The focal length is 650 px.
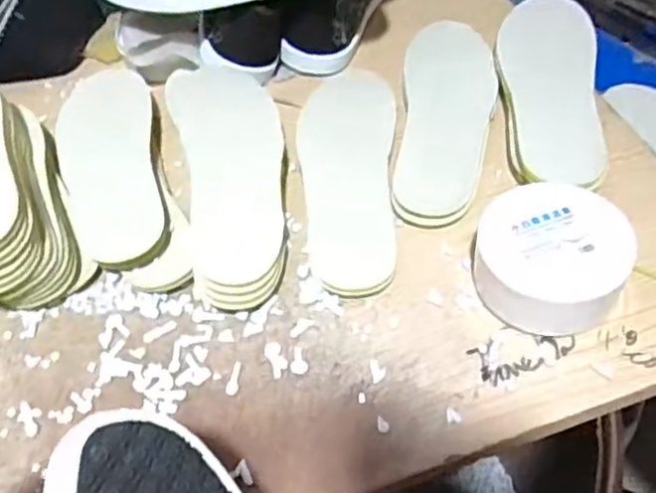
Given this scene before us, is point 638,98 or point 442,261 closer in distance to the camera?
point 442,261

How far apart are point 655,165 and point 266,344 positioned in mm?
356

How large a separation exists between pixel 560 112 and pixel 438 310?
211 millimetres

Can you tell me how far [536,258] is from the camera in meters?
0.44

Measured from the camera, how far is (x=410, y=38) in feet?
2.27

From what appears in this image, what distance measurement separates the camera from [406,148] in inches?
22.45

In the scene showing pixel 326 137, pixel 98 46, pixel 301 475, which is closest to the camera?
pixel 301 475

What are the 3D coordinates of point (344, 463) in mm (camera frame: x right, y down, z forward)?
(11, 139, 420)

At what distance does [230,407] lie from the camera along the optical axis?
45.0 centimetres

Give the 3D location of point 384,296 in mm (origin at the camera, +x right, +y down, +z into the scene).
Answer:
(42, 38, 493)

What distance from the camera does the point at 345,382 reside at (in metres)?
0.45

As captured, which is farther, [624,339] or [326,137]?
[326,137]

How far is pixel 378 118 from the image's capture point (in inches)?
23.51

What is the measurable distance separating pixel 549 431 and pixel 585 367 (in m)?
0.05

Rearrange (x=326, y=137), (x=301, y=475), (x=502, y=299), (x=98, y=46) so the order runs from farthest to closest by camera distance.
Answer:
1. (x=98, y=46)
2. (x=326, y=137)
3. (x=502, y=299)
4. (x=301, y=475)

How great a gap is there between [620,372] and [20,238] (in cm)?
42.4

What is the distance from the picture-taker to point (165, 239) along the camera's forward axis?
0.52 meters

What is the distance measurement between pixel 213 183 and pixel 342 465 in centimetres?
24.4

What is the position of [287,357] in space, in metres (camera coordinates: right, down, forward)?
(-0.029, 0.079, 0.468)

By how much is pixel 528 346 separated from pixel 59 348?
0.34 meters

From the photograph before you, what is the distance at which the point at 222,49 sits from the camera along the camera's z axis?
2.060ft

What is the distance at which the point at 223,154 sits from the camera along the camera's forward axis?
1.800 feet

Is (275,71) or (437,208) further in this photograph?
(275,71)
